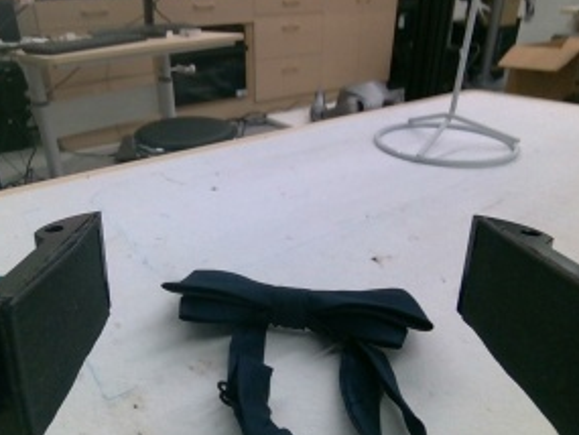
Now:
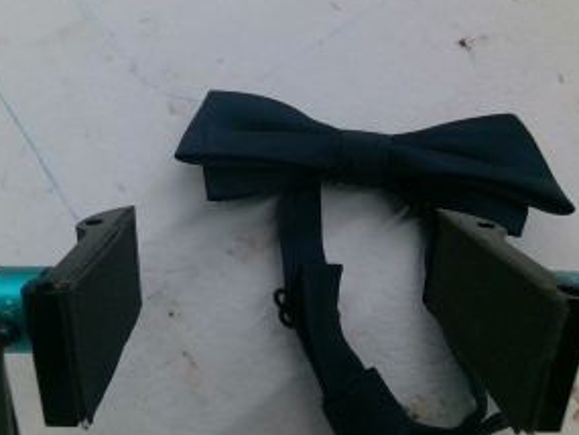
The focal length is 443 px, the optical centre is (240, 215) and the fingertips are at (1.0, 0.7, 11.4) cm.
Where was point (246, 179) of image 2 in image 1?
[209, 308]
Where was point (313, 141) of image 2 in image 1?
[257, 288]
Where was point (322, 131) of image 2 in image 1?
[264, 286]
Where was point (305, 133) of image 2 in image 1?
[253, 285]
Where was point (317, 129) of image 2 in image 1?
[262, 285]
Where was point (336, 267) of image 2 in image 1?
[268, 368]
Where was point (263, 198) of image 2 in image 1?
[222, 336]
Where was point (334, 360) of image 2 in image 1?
[256, 419]
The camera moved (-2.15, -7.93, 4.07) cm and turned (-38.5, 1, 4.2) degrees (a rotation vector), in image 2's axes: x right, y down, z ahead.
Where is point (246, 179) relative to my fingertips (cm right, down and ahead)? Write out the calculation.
In image 1: (209, 308)
Lens distortion: small
Corrected for the turn = (209, 308) rotated by (38.5, -1, -4.2) degrees = (193, -4)
Parallax in y = -4 − 179 = -183 px
Pixels from centre = -4 − 215 = -219 px
Depth = (focal length × move down − pixels from centre × move ahead) / parallax = (443 × (-7.93) − (-219) × 4.07) / (-183) = (-3512.99 − (-891.33)) / (-183) = -2621.66 / (-183) = 14.3 cm
Right of the camera = (x − centre x) × depth / focal length = (246 − 240) × 14.3 / 443 = 0.2 cm
Down from the camera = (y − centre y) × depth / focal length = (179 − 215) × 14.3 / 443 = -1.2 cm
Offset = (right, down, depth) − fingertips = (0.2, -1.2, 14.3) − (1.0, 0.7, 11.4) = (-0.8, -1.9, 2.9) cm
Between the fingers? no
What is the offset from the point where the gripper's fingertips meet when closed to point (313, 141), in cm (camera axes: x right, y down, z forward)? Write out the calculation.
In image 1: (257, 288)
Lens distortion: small
Corrected for the turn = (257, 288) rotated by (38.5, -1, -4.2) degrees = (244, -33)
Parallax in y = -33 − 141 = -174 px
Pixels from centre = -33 − 215 = -248 px
Depth = (focal length × move down − pixels from centre × move ahead) / parallax = (443 × (-7.93) − (-248) × 4.07) / (-174) = (-3512.99 − (-1009.36)) / (-174) = -2503.63 / (-174) = 14.4 cm
Right of the camera = (x − centre x) × depth / focal length = (313 − 240) × 14.4 / 443 = 2.4 cm
Down from the camera = (y − centre y) × depth / focal length = (141 − 215) × 14.4 / 443 = -2.4 cm
Offset = (right, down, depth) − fingertips = (2.4, -2.4, 14.4) − (1.0, 0.7, 11.4) = (1.4, -3.1, 3.0) cm
Between the fingers? no
